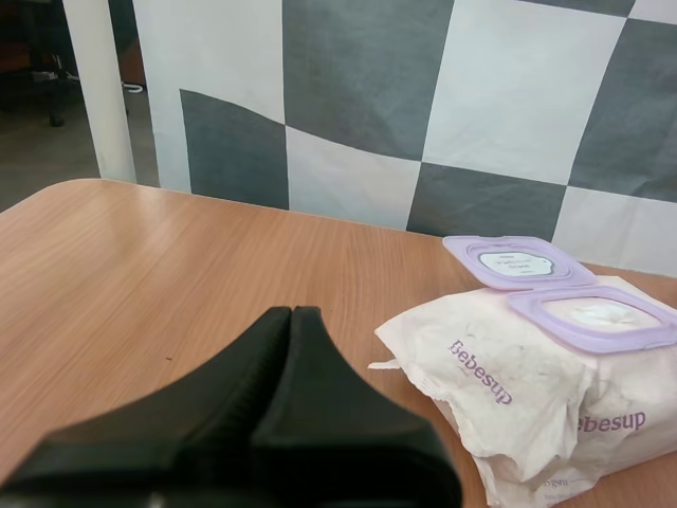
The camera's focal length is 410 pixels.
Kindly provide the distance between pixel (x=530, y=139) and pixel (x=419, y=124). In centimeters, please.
Approximately 11.2 cm.
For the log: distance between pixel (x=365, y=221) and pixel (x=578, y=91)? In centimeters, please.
Approximately 24.3 cm.
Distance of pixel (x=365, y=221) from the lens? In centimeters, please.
Approximately 45.7 cm.
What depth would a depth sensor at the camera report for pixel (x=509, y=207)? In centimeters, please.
Approximately 42.9 cm.
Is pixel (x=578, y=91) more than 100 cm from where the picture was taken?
No.
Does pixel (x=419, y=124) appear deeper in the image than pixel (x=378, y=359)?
Yes.
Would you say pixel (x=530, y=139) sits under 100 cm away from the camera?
Yes.
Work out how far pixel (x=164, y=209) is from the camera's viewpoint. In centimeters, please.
Approximately 42.2 cm.
